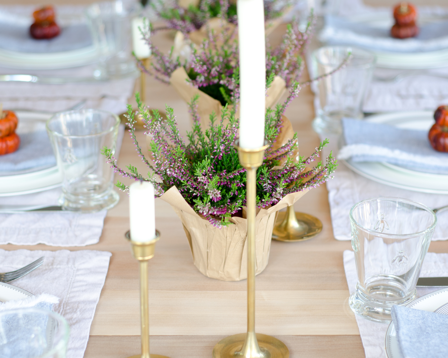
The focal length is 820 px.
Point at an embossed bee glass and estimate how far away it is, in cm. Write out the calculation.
Pixel: (388, 253)
Edge pixels: (374, 320), (399, 198)
Apparent size = sqrt((399 - 374)^2 + (320 - 198)^2) = 125 px
True size: about 13.2 cm
Distance from the camera = focal length * true size / apparent size = 820 * 13.2 / 125 = 86.6 cm
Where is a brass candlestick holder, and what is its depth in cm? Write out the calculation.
Pixel: (295, 226)
Edge pixels: (274, 227), (321, 225)
Apparent size = sqrt((321 - 274)^2 + (227 - 225)^2) = 47 px
True size: about 6.0 cm
Distance from the camera = focal length * true size / apparent size = 820 * 6.0 / 47 = 104.7 cm
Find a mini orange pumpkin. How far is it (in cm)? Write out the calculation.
Pixel: (44, 24)
Edge pixels: (42, 38), (46, 6)
Apparent size = sqrt((46 - 42)^2 + (38 - 6)^2) = 32 px
True size: about 6.6 cm
Distance from the camera = focal length * true size / apparent size = 820 * 6.6 / 32 = 169.1 cm
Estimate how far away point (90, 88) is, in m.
1.48
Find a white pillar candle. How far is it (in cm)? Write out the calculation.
Pixel: (142, 211)
Edge pixels: (141, 181), (143, 242)
Apparent size = sqrt((143 - 141)^2 + (242 - 181)^2) = 61 px
True size: about 5.3 cm
Distance from the camera = focal length * true size / apparent size = 820 * 5.3 / 61 = 71.2 cm
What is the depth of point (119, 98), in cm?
143.3
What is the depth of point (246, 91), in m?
0.71
